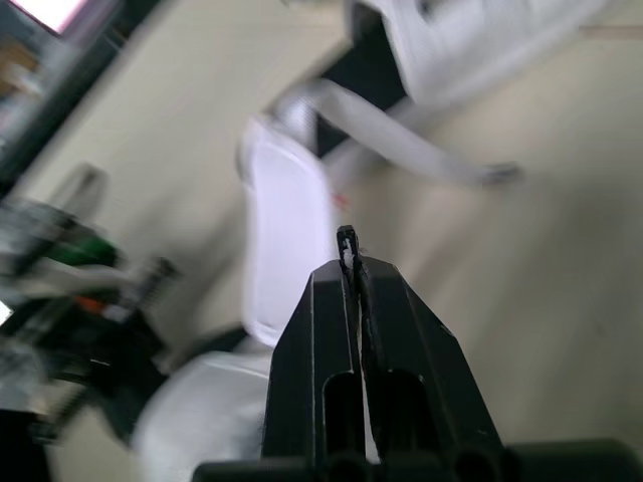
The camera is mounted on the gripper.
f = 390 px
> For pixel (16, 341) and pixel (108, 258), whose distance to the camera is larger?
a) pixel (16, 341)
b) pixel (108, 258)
b
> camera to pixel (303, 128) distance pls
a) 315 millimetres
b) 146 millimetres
b
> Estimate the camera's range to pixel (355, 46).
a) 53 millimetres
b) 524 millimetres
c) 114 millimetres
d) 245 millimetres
d
